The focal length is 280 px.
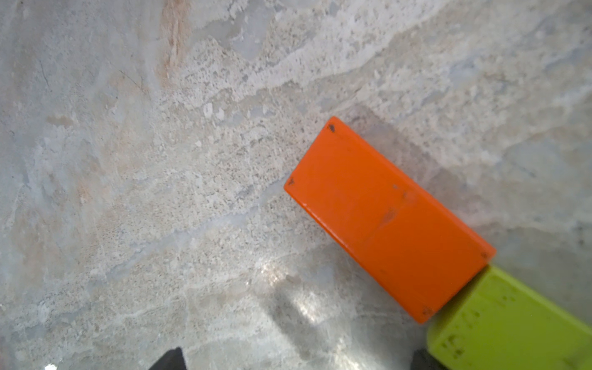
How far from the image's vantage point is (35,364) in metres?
0.195

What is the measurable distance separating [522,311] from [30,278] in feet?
0.918

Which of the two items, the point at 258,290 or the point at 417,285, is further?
the point at 258,290

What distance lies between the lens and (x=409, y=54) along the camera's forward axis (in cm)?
9.7

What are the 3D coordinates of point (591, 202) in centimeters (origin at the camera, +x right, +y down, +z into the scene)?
(8.3, 0.5, 7.6)

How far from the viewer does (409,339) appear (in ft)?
0.310

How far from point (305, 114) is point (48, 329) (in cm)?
22.2

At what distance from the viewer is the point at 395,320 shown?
0.097 metres

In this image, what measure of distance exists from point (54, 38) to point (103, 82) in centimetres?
5.7

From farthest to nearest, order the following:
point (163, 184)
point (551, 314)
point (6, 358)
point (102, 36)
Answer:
point (6, 358), point (102, 36), point (163, 184), point (551, 314)

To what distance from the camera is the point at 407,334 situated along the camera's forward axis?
0.095 meters

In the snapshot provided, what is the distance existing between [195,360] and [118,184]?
98mm

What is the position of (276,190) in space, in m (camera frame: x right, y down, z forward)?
(-0.008, 0.003, 0.117)

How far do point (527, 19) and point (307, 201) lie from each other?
0.083m

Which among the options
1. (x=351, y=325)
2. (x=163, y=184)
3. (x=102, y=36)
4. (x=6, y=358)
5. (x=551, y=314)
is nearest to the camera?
(x=551, y=314)

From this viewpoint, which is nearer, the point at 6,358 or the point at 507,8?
the point at 507,8

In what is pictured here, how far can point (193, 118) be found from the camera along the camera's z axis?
0.137 m

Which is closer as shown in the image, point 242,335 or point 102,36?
point 242,335

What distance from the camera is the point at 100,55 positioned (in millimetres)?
166

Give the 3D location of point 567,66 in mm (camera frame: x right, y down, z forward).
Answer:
(78, -31, 80)

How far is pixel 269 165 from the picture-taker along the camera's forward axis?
0.391ft

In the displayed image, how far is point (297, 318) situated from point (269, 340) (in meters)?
0.017

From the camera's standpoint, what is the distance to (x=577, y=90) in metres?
0.079
